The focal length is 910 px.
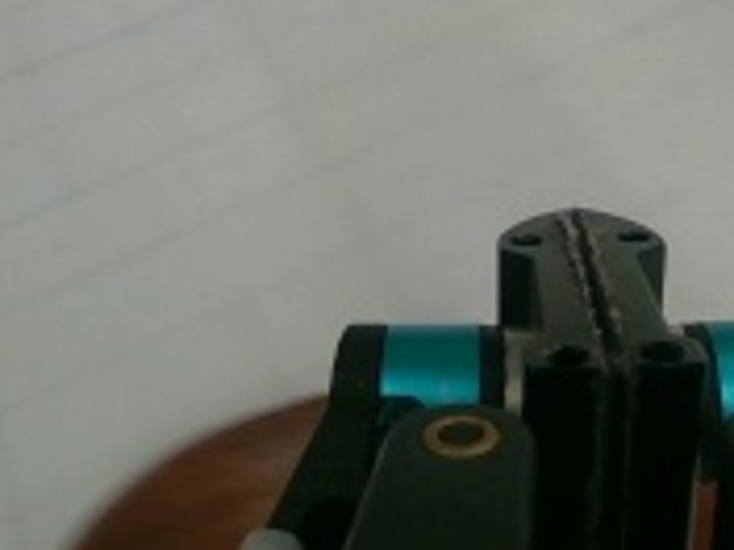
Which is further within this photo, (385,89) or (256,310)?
(385,89)

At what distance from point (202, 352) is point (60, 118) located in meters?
0.07

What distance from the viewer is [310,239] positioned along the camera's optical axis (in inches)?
6.87

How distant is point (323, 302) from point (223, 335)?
0.74 inches

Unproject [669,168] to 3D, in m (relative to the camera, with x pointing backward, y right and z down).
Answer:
(-0.169, 0.058, -0.021)

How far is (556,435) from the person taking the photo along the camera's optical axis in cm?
6.9

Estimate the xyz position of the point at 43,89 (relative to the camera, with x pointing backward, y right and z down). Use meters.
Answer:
(-0.205, -0.069, -0.040)

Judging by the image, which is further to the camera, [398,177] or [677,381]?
[398,177]

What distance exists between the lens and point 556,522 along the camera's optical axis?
7.2 centimetres

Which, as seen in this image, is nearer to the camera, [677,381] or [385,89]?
[677,381]

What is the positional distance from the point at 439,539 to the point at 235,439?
101 mm

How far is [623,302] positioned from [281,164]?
4.66 inches

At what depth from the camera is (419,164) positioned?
0.586ft

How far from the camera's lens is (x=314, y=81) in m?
0.19

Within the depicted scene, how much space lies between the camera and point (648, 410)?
67mm

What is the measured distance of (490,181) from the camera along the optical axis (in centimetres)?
17.4

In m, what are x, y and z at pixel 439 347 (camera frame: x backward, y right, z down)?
(-0.076, 0.006, 0.006)

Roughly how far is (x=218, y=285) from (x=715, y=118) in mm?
102

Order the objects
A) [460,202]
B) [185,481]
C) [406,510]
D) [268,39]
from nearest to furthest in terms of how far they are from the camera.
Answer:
[406,510] < [185,481] < [460,202] < [268,39]

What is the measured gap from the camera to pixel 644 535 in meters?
0.07

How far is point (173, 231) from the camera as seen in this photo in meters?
0.18

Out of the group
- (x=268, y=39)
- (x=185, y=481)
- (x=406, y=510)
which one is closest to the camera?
(x=406, y=510)

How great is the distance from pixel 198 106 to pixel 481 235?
0.07 m
